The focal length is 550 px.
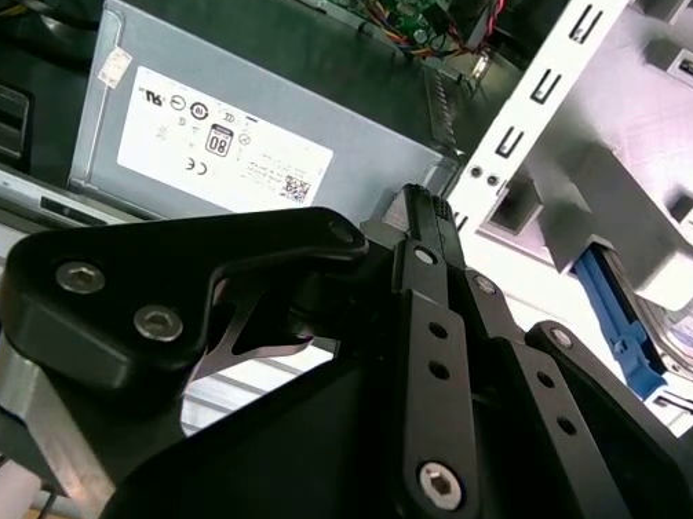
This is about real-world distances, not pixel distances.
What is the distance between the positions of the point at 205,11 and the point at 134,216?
8.8 cm

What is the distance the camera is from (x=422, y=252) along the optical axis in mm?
125

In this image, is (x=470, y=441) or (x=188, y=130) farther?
(x=188, y=130)

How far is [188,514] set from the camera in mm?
57

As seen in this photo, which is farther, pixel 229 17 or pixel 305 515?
pixel 229 17

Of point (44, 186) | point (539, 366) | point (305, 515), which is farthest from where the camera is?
point (44, 186)

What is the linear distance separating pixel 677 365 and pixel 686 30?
19.8 cm

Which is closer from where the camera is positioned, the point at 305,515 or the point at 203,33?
the point at 305,515

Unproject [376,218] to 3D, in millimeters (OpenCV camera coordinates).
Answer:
(13, -17, 224)

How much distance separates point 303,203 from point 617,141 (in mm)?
240

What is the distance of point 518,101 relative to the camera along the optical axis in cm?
17.9

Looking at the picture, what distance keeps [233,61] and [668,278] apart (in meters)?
0.211

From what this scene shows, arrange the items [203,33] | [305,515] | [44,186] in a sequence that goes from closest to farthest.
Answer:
[305,515], [203,33], [44,186]

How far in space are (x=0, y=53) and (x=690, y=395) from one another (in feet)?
1.418

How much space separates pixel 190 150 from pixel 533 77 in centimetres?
13.0

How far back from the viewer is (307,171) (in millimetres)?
216

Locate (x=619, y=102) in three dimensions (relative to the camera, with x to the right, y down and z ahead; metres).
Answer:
(0.175, -0.101, 0.336)

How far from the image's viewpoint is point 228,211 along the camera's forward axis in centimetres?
23.0

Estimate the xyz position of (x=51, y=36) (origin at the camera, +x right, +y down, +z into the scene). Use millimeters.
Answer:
(-182, -138, 343)

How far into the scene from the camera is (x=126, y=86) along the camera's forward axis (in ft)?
0.670

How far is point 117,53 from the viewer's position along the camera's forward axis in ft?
0.650

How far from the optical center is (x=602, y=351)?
1.487 feet

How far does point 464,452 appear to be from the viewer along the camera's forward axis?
68 mm
